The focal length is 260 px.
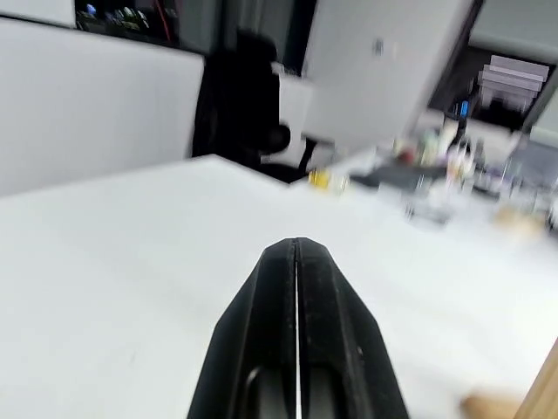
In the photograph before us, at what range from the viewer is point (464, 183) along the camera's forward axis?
1039mm

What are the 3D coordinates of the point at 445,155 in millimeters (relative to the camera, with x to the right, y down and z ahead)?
(737, -338, 1253)

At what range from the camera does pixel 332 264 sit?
0.07 meters

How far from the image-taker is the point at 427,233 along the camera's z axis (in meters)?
0.58

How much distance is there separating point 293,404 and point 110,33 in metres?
1.27

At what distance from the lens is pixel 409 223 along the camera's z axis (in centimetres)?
60.7

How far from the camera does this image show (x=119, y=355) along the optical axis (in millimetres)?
218

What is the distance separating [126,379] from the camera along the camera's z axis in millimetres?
204

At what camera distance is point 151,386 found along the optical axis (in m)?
0.20

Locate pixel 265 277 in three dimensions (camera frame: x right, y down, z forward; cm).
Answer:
(-0.6, 1.3, 7.0)

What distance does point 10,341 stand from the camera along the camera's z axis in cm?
20.7

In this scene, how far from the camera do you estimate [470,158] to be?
1265 mm

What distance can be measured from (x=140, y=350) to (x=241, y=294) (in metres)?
0.21

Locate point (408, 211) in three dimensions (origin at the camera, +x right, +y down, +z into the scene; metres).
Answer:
(0.301, -0.040, 0.666)
